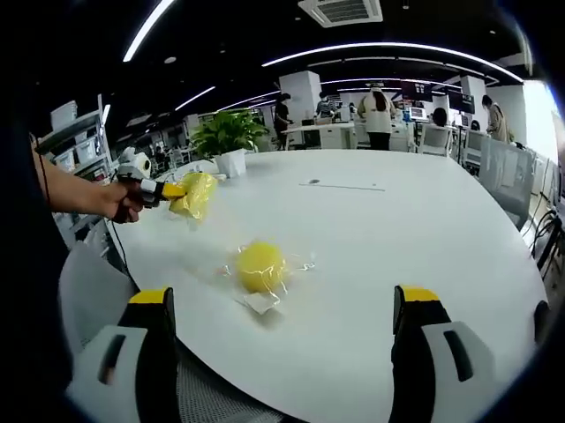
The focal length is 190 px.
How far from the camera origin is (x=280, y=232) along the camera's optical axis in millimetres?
407

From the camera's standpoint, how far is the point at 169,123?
195.64 inches

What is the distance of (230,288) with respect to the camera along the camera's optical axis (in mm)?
281

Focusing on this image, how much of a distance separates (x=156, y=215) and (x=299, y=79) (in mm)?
5421

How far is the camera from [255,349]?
7.11 inches

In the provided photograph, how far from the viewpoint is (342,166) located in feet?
2.503

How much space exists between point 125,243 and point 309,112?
533.6 centimetres

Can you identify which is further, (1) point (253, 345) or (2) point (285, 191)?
(2) point (285, 191)

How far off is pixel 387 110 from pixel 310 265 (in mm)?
2588

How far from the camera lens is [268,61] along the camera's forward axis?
10.666 feet

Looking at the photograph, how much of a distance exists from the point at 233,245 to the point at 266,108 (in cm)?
603.1

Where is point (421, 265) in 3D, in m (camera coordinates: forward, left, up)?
(0.237, -0.230, -0.096)

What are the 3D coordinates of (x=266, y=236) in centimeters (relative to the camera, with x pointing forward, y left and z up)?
(40.2, 3.8, -6.1)

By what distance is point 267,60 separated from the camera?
324.5cm

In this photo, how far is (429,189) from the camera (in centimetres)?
45.0

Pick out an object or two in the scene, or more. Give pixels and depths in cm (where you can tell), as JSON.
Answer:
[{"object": "potted plant", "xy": [226, 139]}, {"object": "wrapped yellow ball", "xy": [261, 267], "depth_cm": 26.1}]

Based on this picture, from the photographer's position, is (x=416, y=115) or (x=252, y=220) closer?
(x=252, y=220)

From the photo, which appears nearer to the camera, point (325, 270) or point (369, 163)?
point (325, 270)
